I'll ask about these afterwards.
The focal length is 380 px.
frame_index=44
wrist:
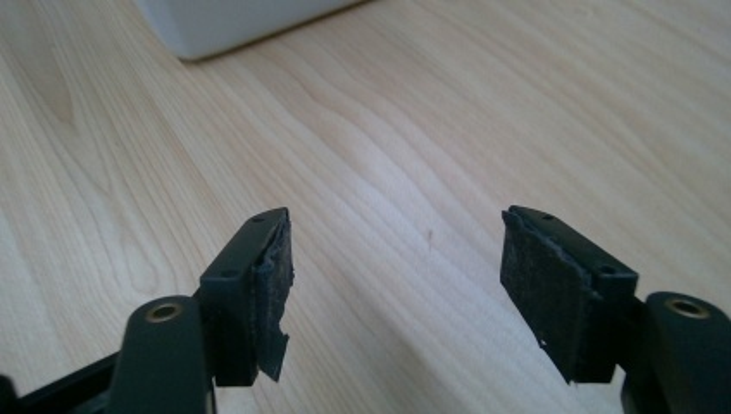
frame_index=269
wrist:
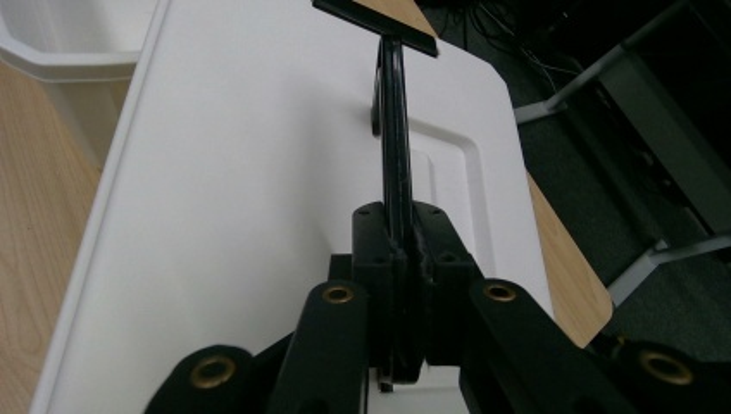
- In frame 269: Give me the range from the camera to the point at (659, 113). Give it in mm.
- ~1298 millimetres
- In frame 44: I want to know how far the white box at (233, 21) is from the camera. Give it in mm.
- ~197 millimetres
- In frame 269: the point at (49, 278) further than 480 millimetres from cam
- No
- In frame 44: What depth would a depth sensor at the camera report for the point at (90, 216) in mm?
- ~160 millimetres
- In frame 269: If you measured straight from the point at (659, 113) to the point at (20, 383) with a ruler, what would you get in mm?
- ~1693 millimetres
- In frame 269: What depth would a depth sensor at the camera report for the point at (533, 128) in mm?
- ~1532 millimetres
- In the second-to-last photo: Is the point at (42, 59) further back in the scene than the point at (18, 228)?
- Yes
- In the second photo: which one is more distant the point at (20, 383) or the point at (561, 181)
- The point at (561, 181)
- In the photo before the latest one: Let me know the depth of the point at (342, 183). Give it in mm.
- ~177 millimetres
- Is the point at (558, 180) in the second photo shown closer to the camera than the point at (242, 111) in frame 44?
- No
